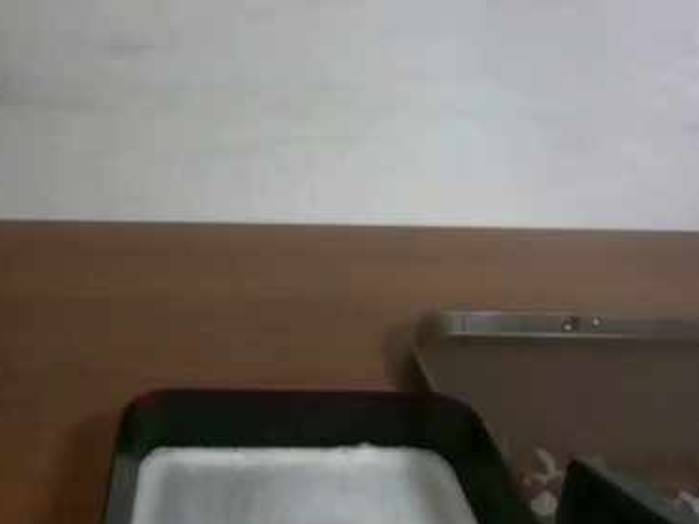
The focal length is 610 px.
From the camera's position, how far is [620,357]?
0.491 metres

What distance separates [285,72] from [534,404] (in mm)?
364

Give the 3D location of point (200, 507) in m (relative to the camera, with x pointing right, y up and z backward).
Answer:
(-0.074, -0.122, -0.293)

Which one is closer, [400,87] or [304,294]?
[304,294]

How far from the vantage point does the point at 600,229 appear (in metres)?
0.749

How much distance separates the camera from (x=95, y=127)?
0.555 m

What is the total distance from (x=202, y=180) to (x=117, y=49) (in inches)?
5.67

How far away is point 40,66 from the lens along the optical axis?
0.521 meters

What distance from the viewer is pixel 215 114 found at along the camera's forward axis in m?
0.579

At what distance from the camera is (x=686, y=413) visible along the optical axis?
17.15 inches

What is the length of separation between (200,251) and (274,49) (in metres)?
0.199

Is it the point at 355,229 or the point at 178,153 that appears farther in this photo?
the point at 355,229

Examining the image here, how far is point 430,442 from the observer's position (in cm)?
35.3

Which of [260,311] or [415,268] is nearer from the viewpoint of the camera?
[260,311]

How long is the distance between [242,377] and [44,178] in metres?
0.321

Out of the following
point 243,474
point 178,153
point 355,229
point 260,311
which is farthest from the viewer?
point 355,229

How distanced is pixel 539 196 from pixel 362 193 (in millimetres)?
201

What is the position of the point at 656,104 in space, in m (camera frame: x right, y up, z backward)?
(0.318, 0.165, -0.694)

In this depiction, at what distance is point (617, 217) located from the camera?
2.453 feet

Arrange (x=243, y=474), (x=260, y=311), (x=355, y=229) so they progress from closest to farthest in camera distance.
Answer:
(x=243, y=474) < (x=260, y=311) < (x=355, y=229)

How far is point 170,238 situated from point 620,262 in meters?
0.455

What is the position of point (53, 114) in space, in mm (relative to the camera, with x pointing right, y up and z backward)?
(-275, 139, -540)

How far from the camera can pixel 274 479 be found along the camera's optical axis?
1.044ft
